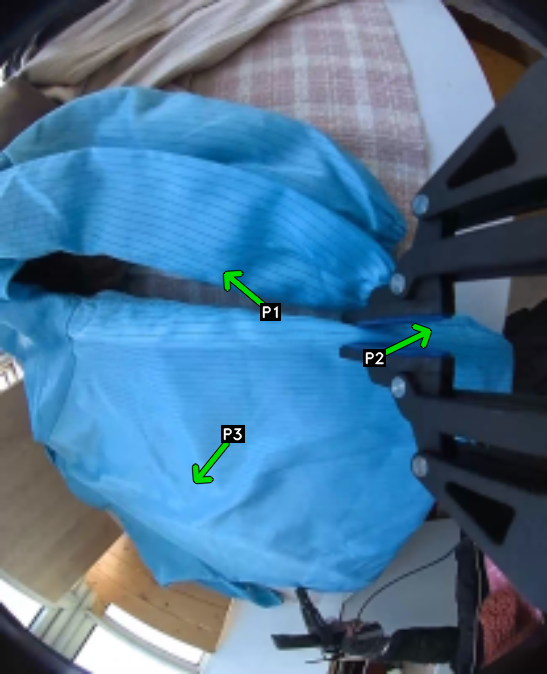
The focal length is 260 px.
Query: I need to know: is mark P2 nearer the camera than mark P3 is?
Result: Yes
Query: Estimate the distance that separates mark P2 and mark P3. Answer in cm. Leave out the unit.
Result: 25.3
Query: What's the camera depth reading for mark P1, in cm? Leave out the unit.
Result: 12.6
